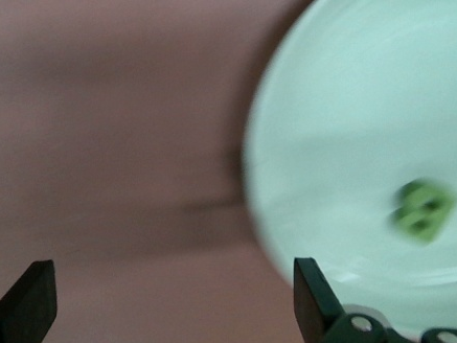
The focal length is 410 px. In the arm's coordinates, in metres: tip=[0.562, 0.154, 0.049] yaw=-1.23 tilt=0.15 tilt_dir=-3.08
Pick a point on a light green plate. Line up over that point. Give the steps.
Light green plate: pixel (385, 85)
Spot straight below the gripper: (183, 205)
Gap right in the image ~ 0.098 m
Gap up in the image ~ 0.065 m
Image right, in the arm's axes = (cos(yaw), sin(yaw)) = (cos(-1.23), sin(-1.23)) = (0.334, -0.942)
Image up, in the arm's axes = (-sin(yaw), cos(yaw)) = (0.942, 0.334)
Move = gap right * image right + gap up * image up = 0.098 * (0.334, -0.942) + 0.065 * (0.942, 0.334) = (0.094, -0.071) m
Goal = tip + move = (0.562, 0.154) + (0.094, -0.071) = (0.656, 0.083) m
Length of the move = sqrt(0.094**2 + (-0.071)**2) = 0.118 m
Lined up before the move (within 0.02 m)? 0.118 >= 0.02, so no
